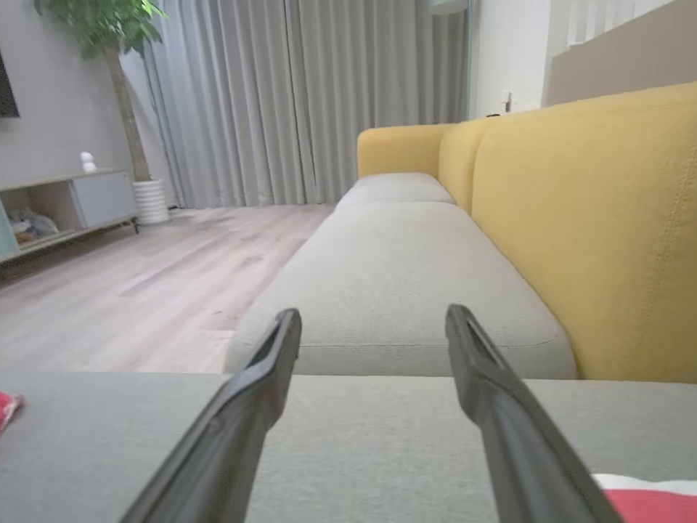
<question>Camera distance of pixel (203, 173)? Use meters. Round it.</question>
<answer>Pixel (203, 173) is at a depth of 3.8 m.</answer>
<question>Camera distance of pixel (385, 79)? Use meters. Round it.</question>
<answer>Pixel (385, 79) is at a depth of 3.4 m.</answer>
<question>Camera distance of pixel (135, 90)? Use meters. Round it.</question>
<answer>Pixel (135, 90) is at a depth of 3.4 m.</answer>
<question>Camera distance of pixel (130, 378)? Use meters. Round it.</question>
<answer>Pixel (130, 378) is at a depth of 0.4 m.</answer>
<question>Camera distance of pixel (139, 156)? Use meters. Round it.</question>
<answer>Pixel (139, 156) is at a depth of 3.2 m.</answer>
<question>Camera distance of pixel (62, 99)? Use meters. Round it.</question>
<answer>Pixel (62, 99) is at a depth of 2.7 m.</answer>
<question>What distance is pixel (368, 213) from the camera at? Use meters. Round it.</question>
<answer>From the lens, pixel (368, 213) is about 1.3 m away.</answer>
